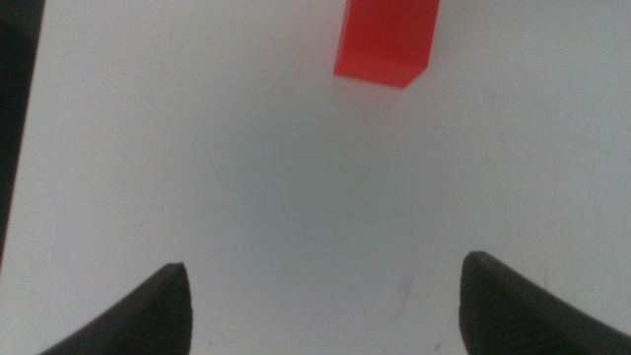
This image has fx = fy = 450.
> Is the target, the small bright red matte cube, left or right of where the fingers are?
Right
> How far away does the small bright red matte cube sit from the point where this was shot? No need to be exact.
10 inches
